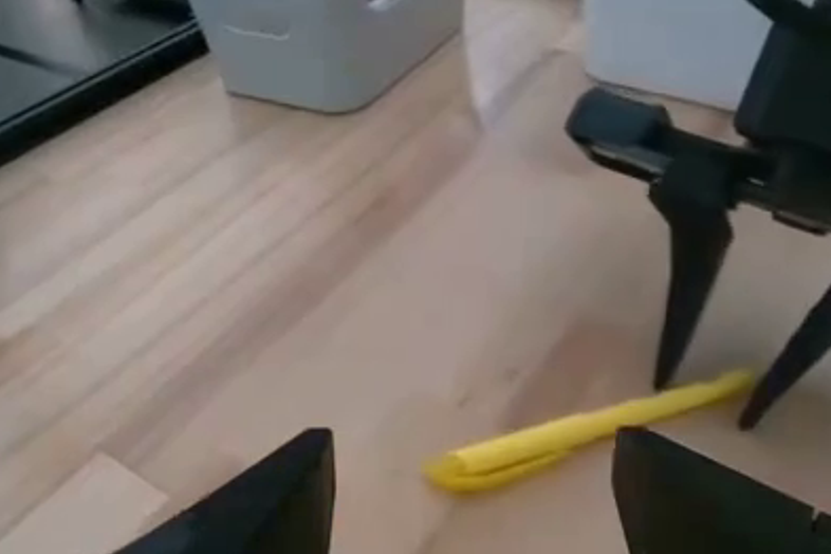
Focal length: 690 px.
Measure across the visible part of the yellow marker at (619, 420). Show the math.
Real size ≈ 13.6 cm
Opposite edges: (436, 482), (753, 376)
Size in pixels = √((753 − 436)² + (482 − 376)²) = 334 px
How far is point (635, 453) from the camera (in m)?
0.098
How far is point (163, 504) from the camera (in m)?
0.256
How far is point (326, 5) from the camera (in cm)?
41.1
